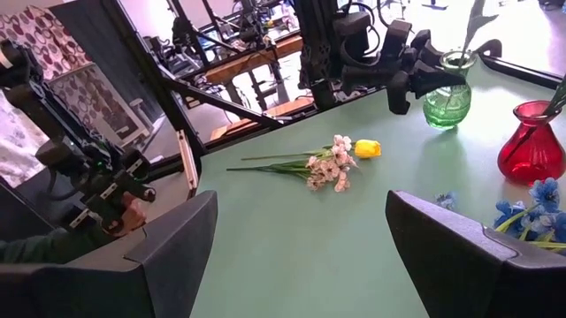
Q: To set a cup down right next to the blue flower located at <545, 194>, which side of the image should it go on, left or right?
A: right
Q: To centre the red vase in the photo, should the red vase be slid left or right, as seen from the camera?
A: left
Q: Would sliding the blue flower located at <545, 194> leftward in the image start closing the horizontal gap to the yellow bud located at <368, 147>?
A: yes
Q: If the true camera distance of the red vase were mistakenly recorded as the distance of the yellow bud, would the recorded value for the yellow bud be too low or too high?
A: too low
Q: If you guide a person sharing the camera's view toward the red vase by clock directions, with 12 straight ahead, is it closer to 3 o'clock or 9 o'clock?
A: 3 o'clock
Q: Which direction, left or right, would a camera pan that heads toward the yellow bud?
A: right
